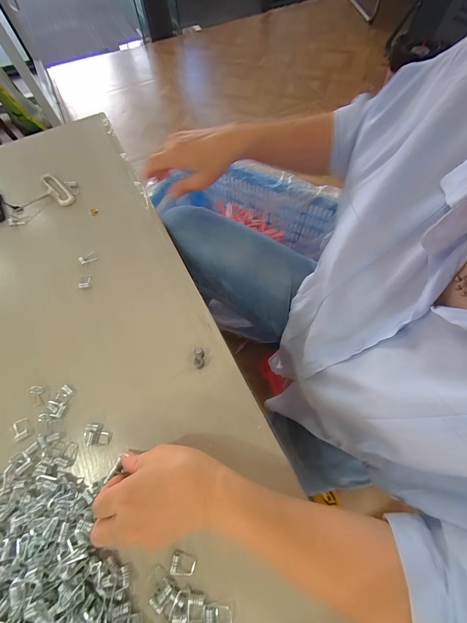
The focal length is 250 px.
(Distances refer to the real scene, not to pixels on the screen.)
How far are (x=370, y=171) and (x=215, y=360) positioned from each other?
11.21 inches

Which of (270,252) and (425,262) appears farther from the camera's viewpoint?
(270,252)

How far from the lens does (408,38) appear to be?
4.871 ft

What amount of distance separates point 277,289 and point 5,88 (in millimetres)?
2085

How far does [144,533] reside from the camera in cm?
20.9

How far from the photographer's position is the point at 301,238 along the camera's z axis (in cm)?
103.9

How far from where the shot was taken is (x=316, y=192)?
83.2cm

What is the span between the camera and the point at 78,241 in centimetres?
38.4

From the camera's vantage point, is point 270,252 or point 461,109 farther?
point 270,252

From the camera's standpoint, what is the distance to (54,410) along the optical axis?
292mm

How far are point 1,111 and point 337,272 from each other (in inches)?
89.00

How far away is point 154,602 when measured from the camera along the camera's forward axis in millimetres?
230

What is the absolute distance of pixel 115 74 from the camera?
1805 mm

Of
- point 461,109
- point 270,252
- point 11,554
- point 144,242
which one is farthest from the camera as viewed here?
point 270,252

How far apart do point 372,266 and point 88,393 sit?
34.1 cm

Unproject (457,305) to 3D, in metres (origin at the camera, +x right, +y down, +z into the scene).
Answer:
(0.166, -0.004, 0.189)

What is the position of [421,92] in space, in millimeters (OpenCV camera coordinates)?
(178, -208, 241)

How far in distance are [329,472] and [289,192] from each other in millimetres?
818

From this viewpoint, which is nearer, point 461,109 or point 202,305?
point 461,109

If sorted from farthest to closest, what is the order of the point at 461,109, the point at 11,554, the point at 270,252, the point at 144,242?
the point at 270,252 > the point at 144,242 > the point at 11,554 > the point at 461,109

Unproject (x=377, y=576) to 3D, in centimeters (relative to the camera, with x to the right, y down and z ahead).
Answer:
(10.7, 19.7, 18.8)

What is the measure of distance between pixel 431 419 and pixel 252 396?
6.72 inches

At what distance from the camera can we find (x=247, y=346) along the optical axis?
3.390ft
